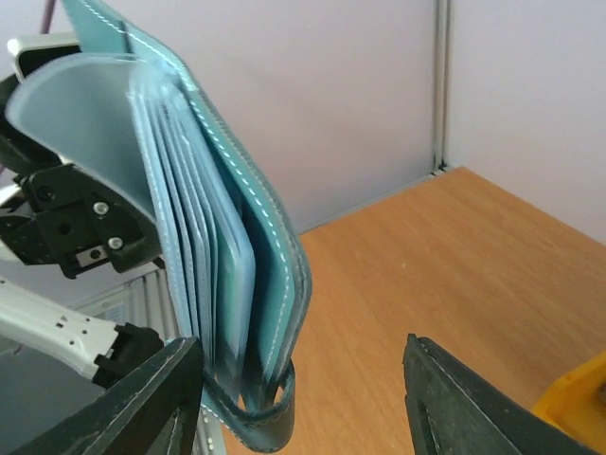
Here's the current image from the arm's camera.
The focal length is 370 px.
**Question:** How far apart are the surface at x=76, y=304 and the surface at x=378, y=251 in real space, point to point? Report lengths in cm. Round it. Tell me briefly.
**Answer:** Straight-line distance, the surface at x=76, y=304 to the surface at x=378, y=251: 64 cm.

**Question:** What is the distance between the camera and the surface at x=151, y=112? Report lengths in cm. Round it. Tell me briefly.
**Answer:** In camera coordinates, the surface at x=151, y=112 has a depth of 9 cm.

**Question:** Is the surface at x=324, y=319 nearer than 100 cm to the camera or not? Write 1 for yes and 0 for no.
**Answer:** 1

